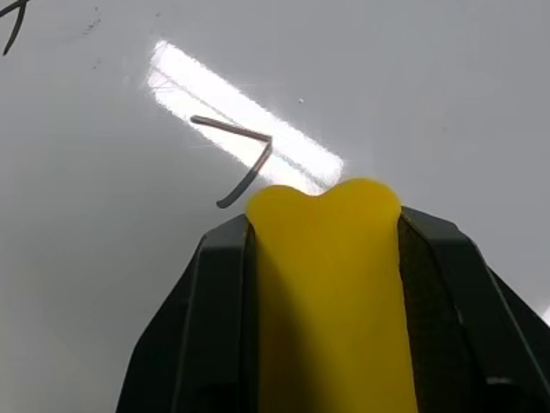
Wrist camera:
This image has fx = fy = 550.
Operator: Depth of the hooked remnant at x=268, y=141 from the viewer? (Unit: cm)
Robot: 13.0 cm
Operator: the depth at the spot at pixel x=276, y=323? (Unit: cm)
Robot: 9.1 cm
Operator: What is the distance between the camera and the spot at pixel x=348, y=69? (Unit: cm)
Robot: 13.0 cm
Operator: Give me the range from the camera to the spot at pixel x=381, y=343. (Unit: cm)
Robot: 8.9 cm
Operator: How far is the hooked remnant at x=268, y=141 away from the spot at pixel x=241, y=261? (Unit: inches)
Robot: 2.2 in
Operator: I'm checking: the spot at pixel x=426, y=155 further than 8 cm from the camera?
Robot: yes
